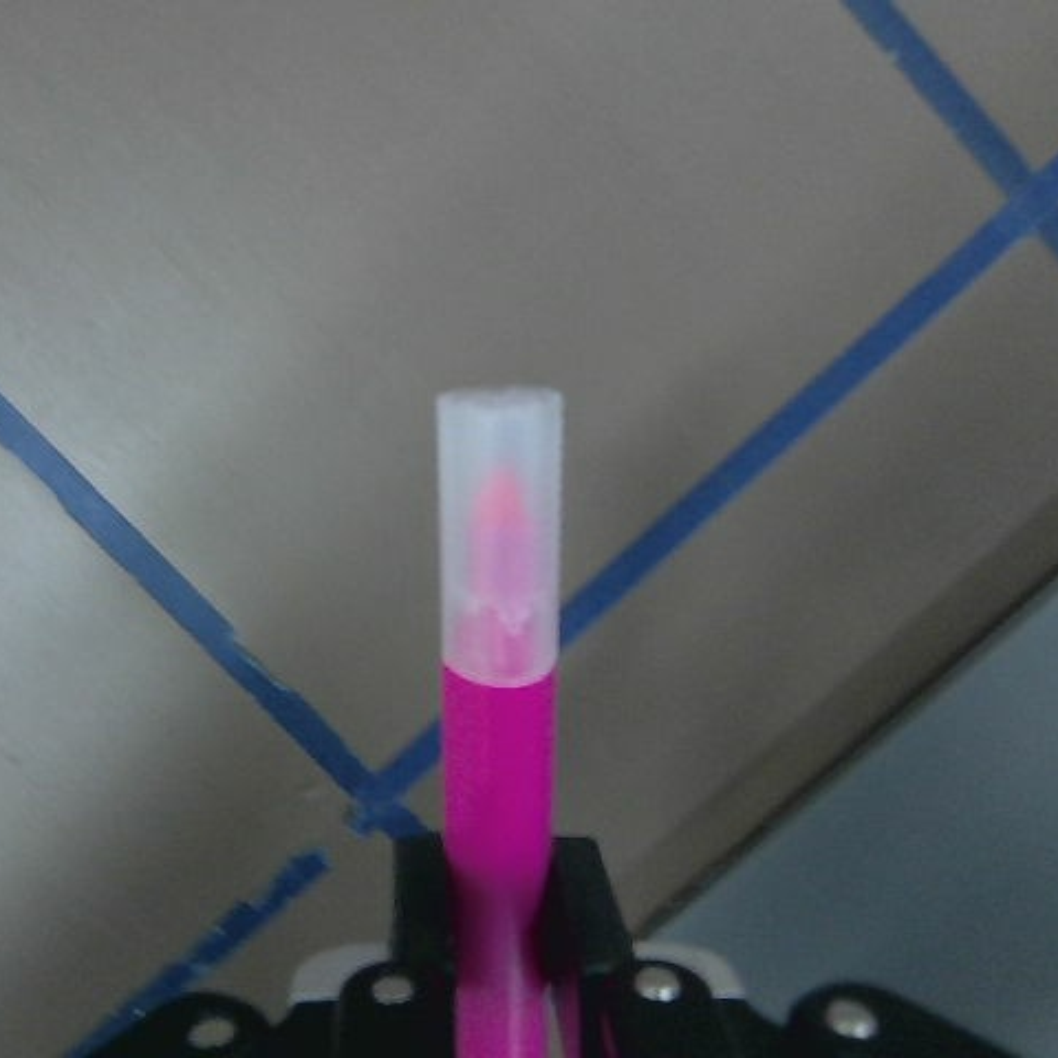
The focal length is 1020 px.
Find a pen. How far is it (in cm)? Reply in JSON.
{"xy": [501, 435], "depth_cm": 13.2}
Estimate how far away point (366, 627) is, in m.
0.282
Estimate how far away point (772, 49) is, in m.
0.267
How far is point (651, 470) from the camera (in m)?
0.279
